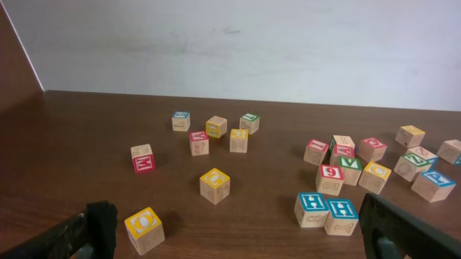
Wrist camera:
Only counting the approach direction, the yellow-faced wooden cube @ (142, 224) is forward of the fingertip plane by 110 mm.
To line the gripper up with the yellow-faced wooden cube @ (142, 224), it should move 94 mm to the left and 130 mm down.
